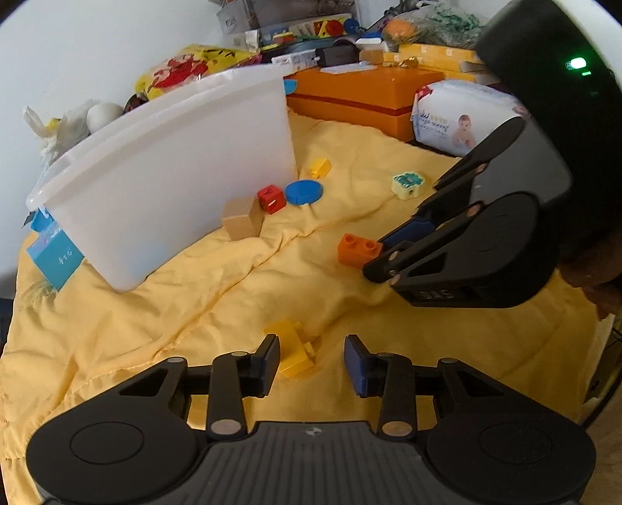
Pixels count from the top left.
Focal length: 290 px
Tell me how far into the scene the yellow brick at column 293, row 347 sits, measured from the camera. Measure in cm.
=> 16.1 cm
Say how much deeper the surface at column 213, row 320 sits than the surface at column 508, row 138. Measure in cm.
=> 9.1 cm
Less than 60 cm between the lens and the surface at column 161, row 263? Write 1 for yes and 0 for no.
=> 1
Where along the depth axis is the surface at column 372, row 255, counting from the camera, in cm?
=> 20.0 cm
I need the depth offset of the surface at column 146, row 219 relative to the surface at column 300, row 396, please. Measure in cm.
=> 7.1 cm
